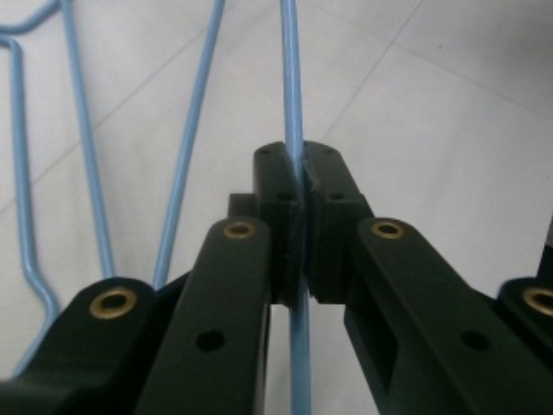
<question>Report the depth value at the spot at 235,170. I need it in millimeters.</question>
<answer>Roughly 167 millimeters</answer>
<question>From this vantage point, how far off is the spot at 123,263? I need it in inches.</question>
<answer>Roughly 5.6 inches</answer>
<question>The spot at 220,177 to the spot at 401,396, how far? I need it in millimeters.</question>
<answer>Roughly 120 millimeters</answer>
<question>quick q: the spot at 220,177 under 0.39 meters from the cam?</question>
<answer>Yes</answer>
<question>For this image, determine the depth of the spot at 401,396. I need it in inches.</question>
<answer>Roughly 2.4 inches</answer>
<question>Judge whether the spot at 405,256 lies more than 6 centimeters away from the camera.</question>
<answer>Yes</answer>
